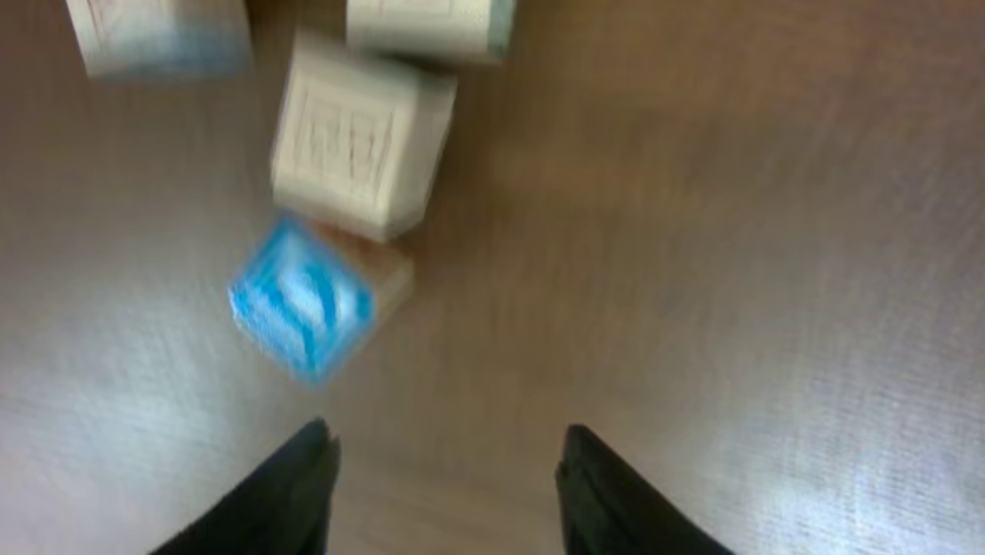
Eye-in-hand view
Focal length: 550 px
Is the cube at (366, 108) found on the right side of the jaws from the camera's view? no
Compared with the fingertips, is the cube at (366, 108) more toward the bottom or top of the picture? top
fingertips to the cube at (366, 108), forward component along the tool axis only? 44 millimeters
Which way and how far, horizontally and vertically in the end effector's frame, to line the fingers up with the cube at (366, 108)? left 16 millimeters; up 51 millimeters
